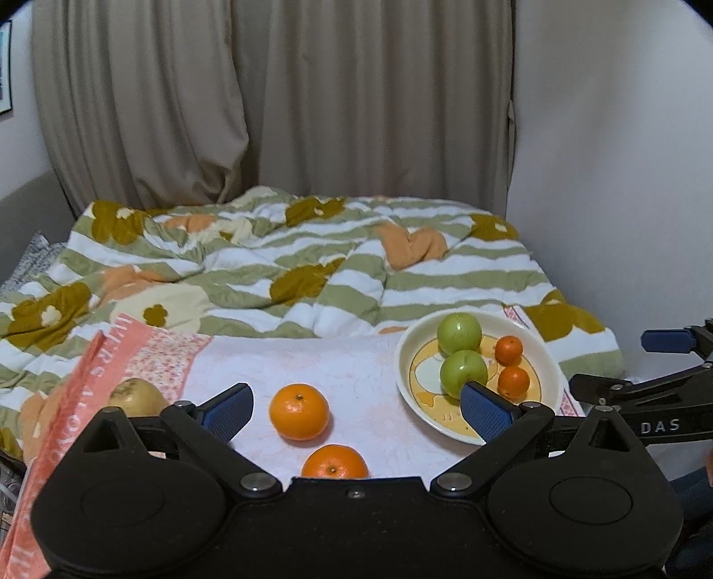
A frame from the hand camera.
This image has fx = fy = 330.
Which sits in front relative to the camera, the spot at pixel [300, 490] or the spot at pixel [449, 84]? the spot at pixel [300, 490]
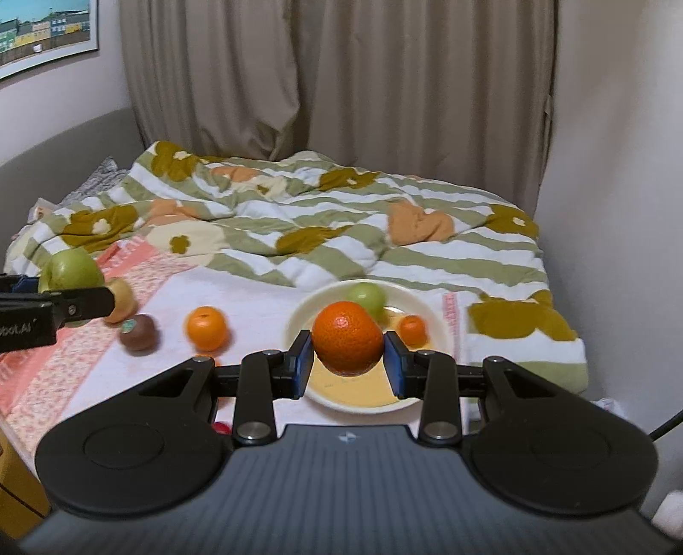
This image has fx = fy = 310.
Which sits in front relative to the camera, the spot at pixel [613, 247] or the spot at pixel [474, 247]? the spot at pixel [613, 247]
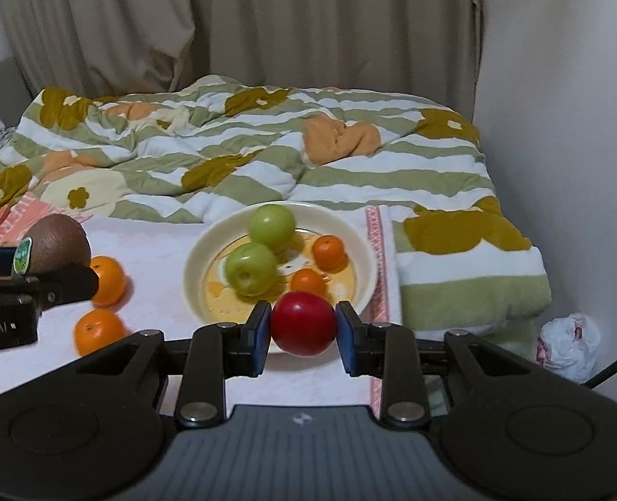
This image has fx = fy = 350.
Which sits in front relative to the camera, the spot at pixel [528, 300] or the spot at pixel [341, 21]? the spot at pixel [528, 300]
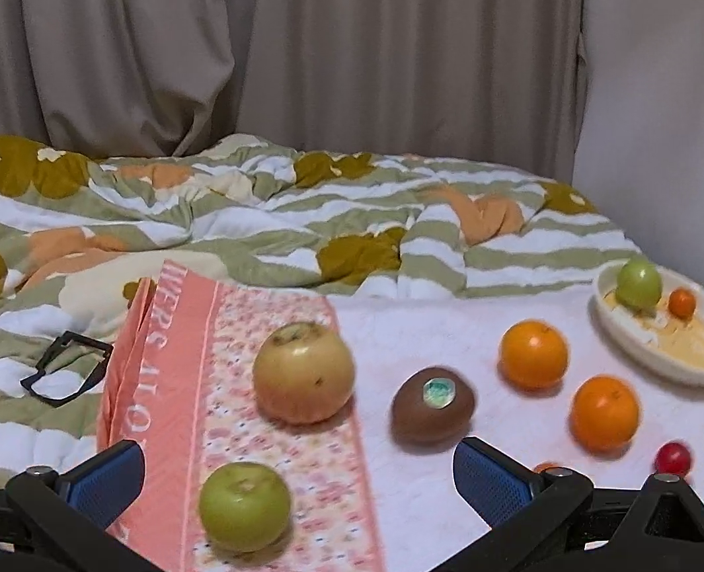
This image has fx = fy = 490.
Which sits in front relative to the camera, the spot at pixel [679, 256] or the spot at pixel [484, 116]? the spot at pixel [679, 256]
